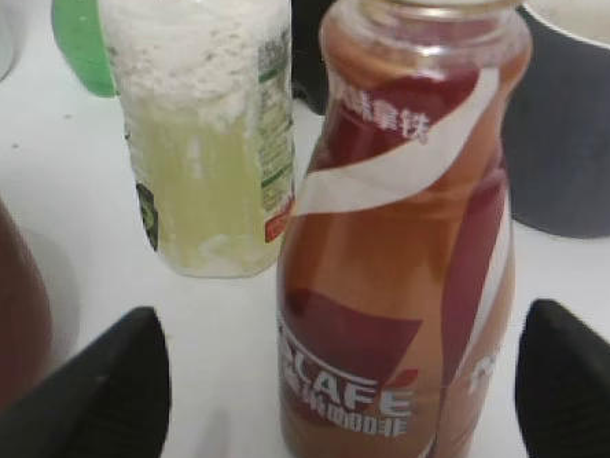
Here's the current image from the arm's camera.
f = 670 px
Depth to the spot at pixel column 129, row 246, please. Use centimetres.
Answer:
26.1 cm.
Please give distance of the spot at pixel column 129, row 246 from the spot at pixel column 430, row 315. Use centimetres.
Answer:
15.8 cm.
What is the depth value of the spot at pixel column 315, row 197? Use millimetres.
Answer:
133 mm.
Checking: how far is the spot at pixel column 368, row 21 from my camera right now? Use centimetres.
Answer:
10.6 cm.
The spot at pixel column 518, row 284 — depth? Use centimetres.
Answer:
24.6 cm.
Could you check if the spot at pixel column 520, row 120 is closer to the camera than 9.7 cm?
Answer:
No.
